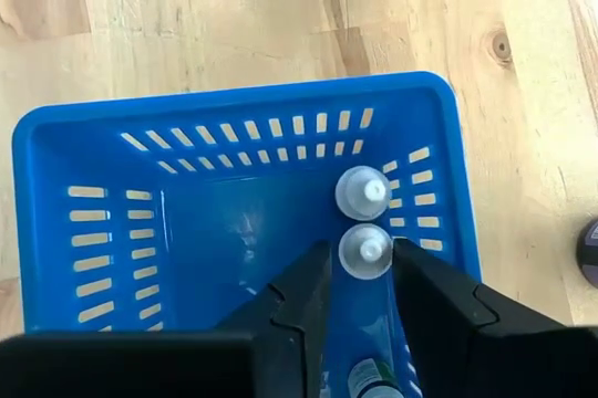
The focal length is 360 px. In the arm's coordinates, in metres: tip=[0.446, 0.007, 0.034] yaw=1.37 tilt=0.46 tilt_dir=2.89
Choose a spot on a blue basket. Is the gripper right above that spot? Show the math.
Blue basket: at (114, 155)
Where the gripper would land: (368, 259)
Error right in the picture: about -0.076 m
Error up in the picture: about 0.032 m
Picture right, in the arm's axes = (cos(yaw), sin(yaw)) = (cos(1.37), sin(1.37)) = (0.199, 0.980)
Picture up, in the arm's axes = (-sin(yaw), cos(yaw)) = (-0.980, 0.199)
Move = error right * picture right + error up * picture up = -0.076 * (0.199, 0.980) + 0.032 * (-0.980, 0.199) = (-0.046, -0.068) m
New position = tip + move = (0.446, 0.007) + (-0.046, -0.068) = (0.400, -0.061) m
Distance to move = sqrt((-0.046)^2 + (-0.068)^2) = 0.082 m
Lined up (within 0.02 m)? 0.082 >= 0.02, so no
